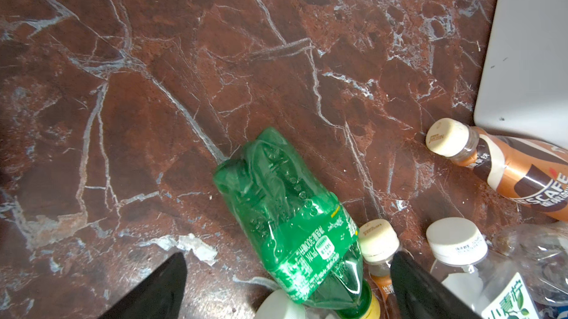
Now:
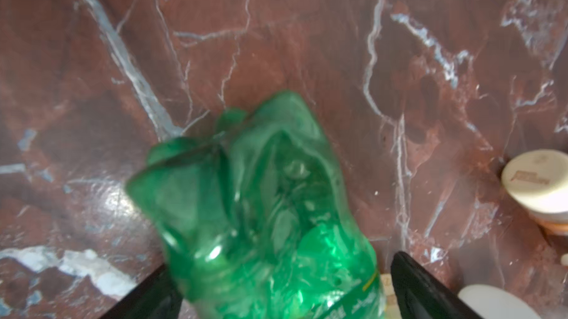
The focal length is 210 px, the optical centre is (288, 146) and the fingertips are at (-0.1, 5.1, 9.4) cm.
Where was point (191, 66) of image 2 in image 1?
[228, 125]
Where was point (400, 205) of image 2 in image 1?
[362, 175]
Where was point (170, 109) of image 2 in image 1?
[221, 148]
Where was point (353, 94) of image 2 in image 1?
[313, 118]
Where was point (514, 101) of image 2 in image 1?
[415, 97]
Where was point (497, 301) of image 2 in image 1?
[448, 223]
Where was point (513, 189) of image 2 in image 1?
[431, 147]
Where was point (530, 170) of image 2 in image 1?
[436, 133]
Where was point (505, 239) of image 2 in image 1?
[449, 185]
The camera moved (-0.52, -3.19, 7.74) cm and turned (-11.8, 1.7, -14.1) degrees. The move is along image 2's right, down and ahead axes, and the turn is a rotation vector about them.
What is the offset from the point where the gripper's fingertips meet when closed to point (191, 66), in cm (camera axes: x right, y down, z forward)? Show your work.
Match in image 1: (228, 125)
Lens distortion: small
Corrected for the turn = (228, 125) rotated by (11.8, -1.7, 14.1) degrees = (231, 64)
Parallax in x = 231 - 191 = 40 px
Pixels from centre = 231 - 288 = -57 px
Depth = (focal length * move right - pixels from centre * move ahead) / parallax = (210 * (-0.52) - (-57) * 7.74) / 40 = (-109.2 - (-441.18)) / 40 = 331.98 / 40 = 8.3 cm
Right of the camera ~ -3.9 cm
Down from the camera ~ -3.0 cm
Offset = (right, down, depth) - fingertips = (-3.9, -3.0, 8.3) - (-0.1, 5.1, 9.4) = (-3.8, -8.1, -1.1) cm
Between the fingers? no
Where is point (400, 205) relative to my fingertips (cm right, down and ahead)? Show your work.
Match in image 1: (362, 175)
Lens distortion: small
Corrected for the turn = (362, 175) rotated by (11.8, -1.7, 14.1) degrees = (350, 148)
Parallax in y = 148 - 205 = -57 px
Pixels from centre = 148 - 146 = 2 px
Depth = (focal length * move down - pixels from centre * move ahead) / parallax = (210 * (-3.19) - 2 * 7.74) / (-57) = (-669.9 - 15.48) / (-57) = -685.38 / (-57) = 12.0 cm
Right of the camera ~ 6.4 cm
Down from the camera ~ 3.2 cm
Offset = (right, down, depth) - fingertips = (6.4, 3.2, 12.0) - (-0.1, 5.1, 9.4) = (6.5, -1.9, 2.6) cm
Between the fingers? no
